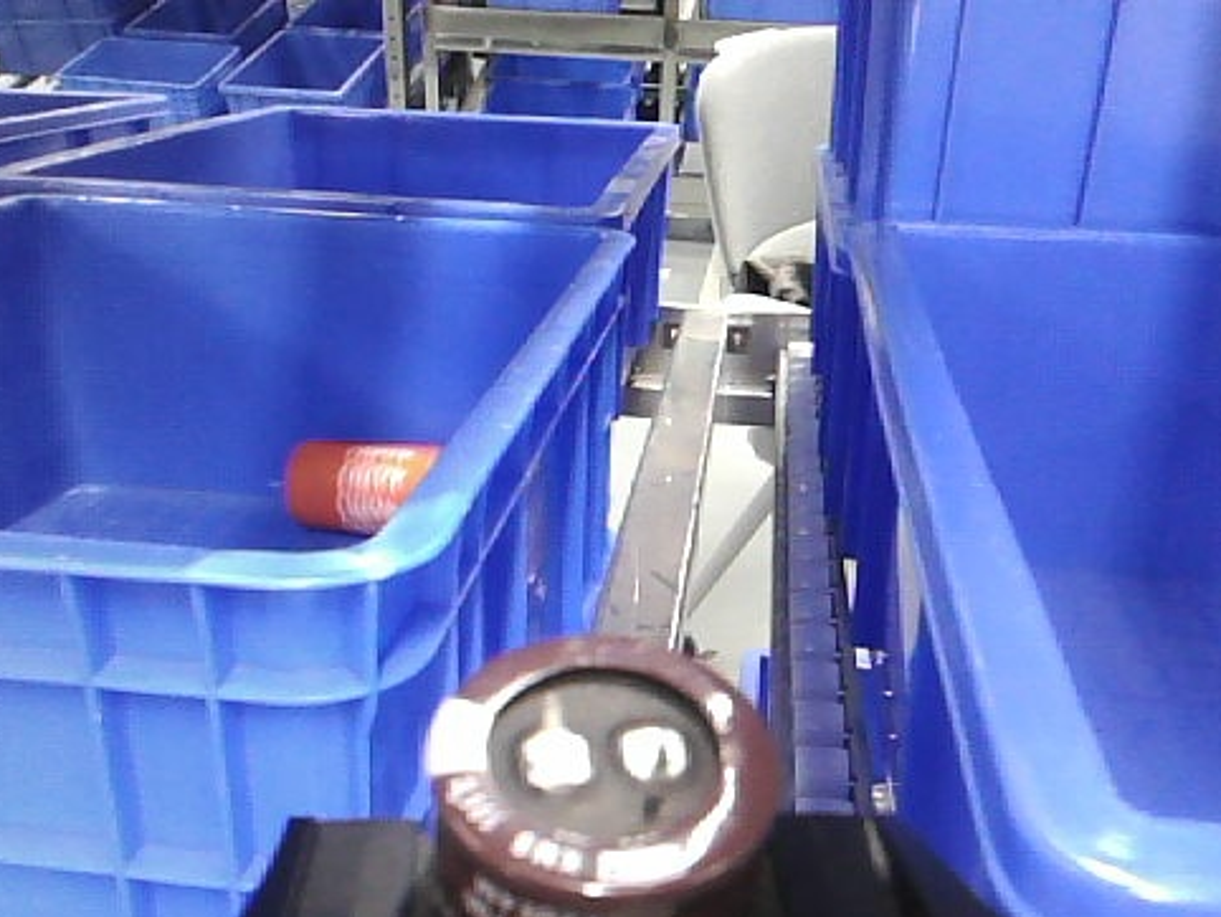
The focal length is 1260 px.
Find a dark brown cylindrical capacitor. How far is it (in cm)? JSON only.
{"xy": [599, 892], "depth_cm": 8.9}
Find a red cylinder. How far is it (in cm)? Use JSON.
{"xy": [358, 474], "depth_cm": 65.7}
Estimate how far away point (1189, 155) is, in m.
0.557
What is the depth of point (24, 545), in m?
0.243
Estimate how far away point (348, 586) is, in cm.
24.3
